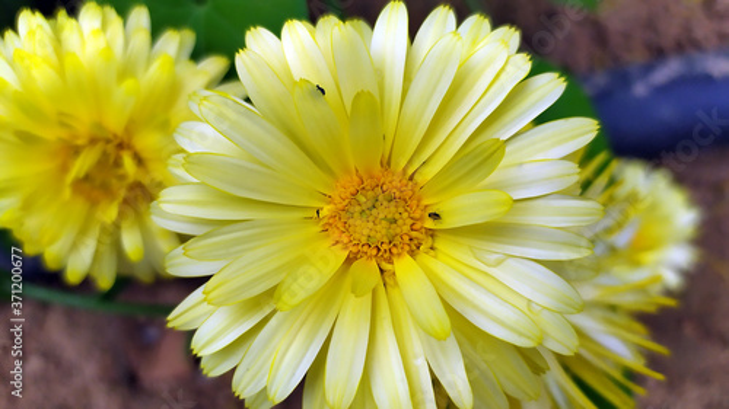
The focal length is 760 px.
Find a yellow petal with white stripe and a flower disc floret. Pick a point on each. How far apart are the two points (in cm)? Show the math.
Yellow petal with white stripe: at (522, 240), depth ≈ 10.2 cm
Flower disc floret: at (376, 216), depth ≈ 11.1 cm
Gap in the image plane ≈ 2.0 cm
Depth gap = 11.1 − 10.2 = 0.9 cm
Total distance = √(gap in the image plane² + depth gap²) = √(2.0² + 0.9²) = 2.2 cm
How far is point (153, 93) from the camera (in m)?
0.114
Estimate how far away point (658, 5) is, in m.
0.202
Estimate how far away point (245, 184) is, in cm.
10.3
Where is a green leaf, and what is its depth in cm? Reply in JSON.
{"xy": [570, 106], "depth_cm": 15.6}
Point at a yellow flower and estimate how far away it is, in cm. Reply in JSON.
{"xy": [652, 226], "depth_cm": 17.2}
